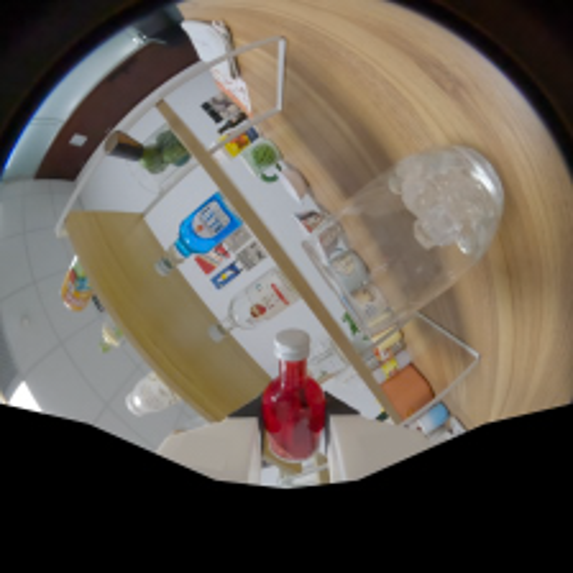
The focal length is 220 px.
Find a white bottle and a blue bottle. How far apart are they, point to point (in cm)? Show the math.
White bottle: pixel (272, 292), depth ~ 19.2 cm
Blue bottle: pixel (211, 221), depth ~ 17.2 cm
Gap across the image ~ 7.8 cm
Depth gap = 19.2 - 17.2 = 2.0 cm
Distance = sqrt(gap across the image**2 + depth gap**2) = sqrt(7.8**2 + 2.0**2) = 8.1 cm
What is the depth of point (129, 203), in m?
1.78
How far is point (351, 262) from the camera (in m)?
0.08
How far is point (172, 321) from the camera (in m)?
0.26
